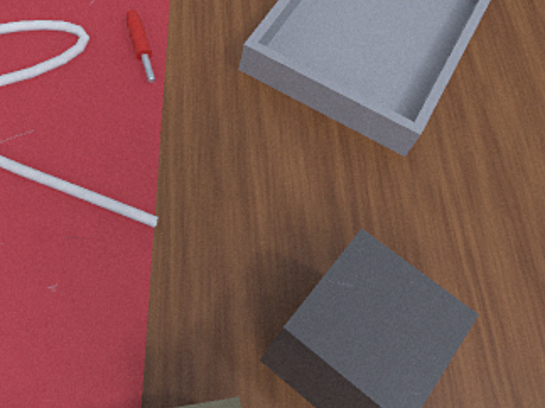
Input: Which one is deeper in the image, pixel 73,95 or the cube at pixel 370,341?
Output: pixel 73,95
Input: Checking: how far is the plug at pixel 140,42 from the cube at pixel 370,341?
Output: 19.8 centimeters
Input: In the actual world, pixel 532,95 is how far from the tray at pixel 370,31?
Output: 9.9 centimeters
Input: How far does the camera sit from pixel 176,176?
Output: 29.1 centimeters
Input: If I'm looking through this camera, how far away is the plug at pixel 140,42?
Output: 31.3 centimeters
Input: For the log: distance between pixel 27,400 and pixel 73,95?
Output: 15.4 centimeters
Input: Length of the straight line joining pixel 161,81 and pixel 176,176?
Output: 5.9 centimeters
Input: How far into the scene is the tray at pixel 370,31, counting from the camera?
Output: 35.6 centimeters
